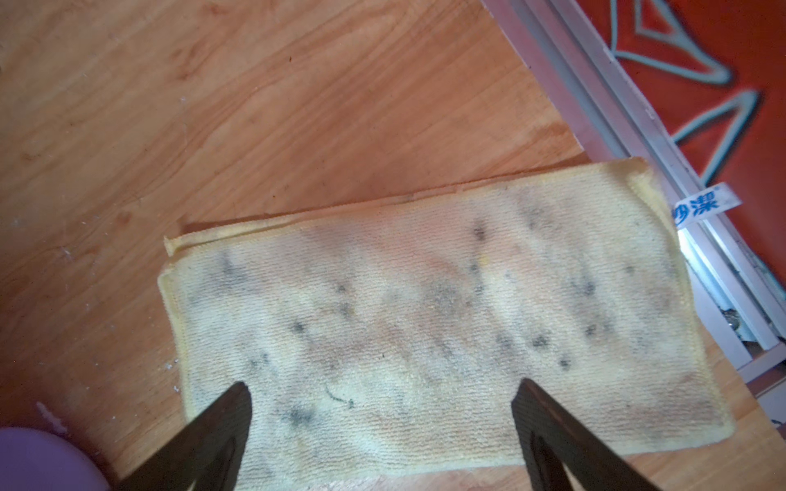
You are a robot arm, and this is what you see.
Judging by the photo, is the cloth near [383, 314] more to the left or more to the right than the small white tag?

left

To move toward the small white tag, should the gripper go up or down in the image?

up

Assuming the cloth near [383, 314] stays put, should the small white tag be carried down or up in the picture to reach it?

down

